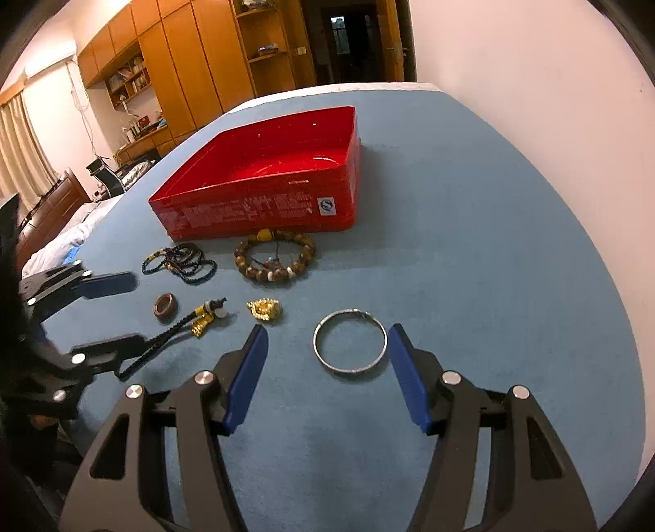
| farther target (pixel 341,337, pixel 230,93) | Pixel 230,93. |
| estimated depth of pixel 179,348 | 17.7 cm. |
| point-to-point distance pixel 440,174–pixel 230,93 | 224.6 cm. |
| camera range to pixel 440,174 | 28.8 cm. |
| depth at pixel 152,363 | 16.9 cm. |
